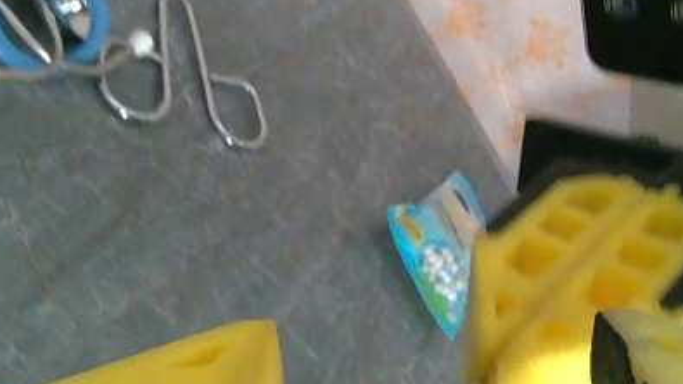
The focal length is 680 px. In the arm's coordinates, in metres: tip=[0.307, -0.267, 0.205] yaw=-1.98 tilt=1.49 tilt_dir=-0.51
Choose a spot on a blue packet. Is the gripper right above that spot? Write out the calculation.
Blue packet: at (433, 230)
Where the gripper would land: below the image
Offset right in the image ≈ 0.201 m
Offset up in the image ≈ 0.285 m
Image right, in the arm's axes = (cos(yaw), sin(yaw)) = (cos(-1.98), sin(-1.98)) = (-0.398, -0.917)
Image up, in the arm's axes = (-sin(yaw), cos(yaw)) = (0.917, -0.398)
Move = offset right * image right + offset up * image up = 0.201 * (-0.398, -0.917) + 0.285 * (0.917, -0.398) = (0.181, -0.298) m
Target = tip + move = (0.307, -0.267) + (0.181, -0.298) = (0.488, -0.565) m
Distance to move = sqrt(0.181^2 + (-0.298)^2) = 0.349 m
Lined up (within 0.02 m)? 0.349 >= 0.02, so no
